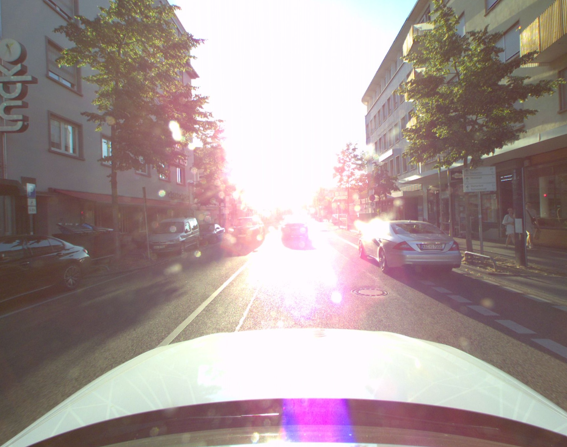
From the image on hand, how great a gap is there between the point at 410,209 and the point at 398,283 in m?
22.0

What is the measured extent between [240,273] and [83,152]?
1183 cm

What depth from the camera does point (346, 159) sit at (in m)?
30.8

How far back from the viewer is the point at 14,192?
10.1 m

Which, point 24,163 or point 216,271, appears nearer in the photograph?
point 216,271

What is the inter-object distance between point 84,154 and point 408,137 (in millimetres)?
14879

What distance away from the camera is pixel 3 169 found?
10.9 meters

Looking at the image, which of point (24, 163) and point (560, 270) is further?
point (24, 163)

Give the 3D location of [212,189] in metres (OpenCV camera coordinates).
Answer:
(-5.99, -2.84, 26.27)

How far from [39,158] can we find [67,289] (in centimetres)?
789

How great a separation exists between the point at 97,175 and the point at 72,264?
989 centimetres

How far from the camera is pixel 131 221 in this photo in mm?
19158

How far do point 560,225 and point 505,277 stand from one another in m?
6.09

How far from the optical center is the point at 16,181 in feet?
32.4

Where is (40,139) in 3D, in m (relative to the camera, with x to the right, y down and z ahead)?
(-9.67, -3.31, 12.53)

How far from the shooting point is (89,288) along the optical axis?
7685 mm

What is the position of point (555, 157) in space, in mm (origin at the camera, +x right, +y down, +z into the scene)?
(10137, -2422, 10908)

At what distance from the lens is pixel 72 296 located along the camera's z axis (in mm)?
6992

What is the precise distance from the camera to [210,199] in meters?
26.2

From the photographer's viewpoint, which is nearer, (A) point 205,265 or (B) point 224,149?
(A) point 205,265

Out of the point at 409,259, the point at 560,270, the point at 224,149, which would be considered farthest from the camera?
the point at 224,149

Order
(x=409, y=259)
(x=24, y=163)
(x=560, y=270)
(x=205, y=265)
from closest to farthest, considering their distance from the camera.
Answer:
(x=409, y=259) < (x=560, y=270) < (x=205, y=265) < (x=24, y=163)

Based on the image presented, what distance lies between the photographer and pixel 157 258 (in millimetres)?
13955
